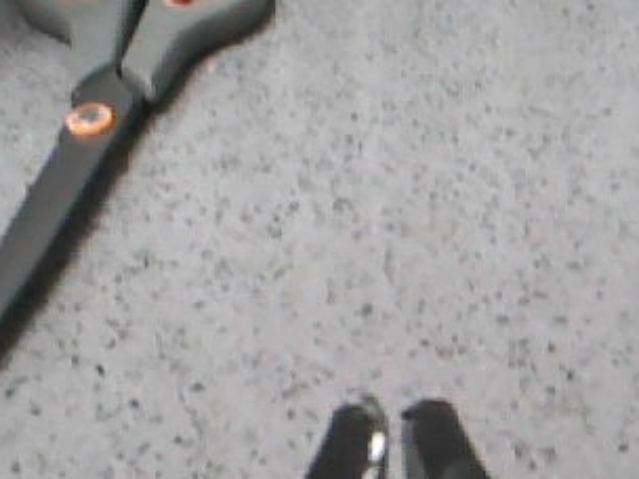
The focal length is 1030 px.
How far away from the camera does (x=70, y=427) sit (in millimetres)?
187

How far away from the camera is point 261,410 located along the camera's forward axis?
18.6cm

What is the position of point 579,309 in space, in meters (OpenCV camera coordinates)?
(0.050, 0.014, 0.196)

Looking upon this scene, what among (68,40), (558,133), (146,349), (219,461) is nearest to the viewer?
(219,461)

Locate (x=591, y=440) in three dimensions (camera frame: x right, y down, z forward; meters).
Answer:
(0.046, 0.034, 0.172)

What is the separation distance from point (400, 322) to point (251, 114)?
87 millimetres

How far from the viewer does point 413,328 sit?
19.7 cm

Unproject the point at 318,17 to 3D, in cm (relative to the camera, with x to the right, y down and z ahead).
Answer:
(0.0, -6.6, 30.3)

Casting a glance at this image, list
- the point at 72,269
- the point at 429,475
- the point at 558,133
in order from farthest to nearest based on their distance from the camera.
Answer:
the point at 558,133 > the point at 72,269 > the point at 429,475

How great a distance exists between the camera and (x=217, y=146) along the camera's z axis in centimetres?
25.4

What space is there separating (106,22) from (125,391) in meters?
0.132

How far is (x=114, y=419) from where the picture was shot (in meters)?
0.188

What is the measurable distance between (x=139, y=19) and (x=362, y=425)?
8.45 inches

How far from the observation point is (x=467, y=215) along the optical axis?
0.223m

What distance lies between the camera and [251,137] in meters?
0.255

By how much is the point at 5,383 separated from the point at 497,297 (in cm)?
9.4

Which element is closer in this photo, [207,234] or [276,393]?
[276,393]

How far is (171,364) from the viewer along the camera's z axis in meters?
0.197

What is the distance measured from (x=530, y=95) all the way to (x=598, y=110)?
0.059 feet

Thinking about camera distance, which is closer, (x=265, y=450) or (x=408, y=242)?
(x=265, y=450)

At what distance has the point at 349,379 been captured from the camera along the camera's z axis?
0.189m

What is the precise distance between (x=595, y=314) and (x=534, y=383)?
2.2 cm
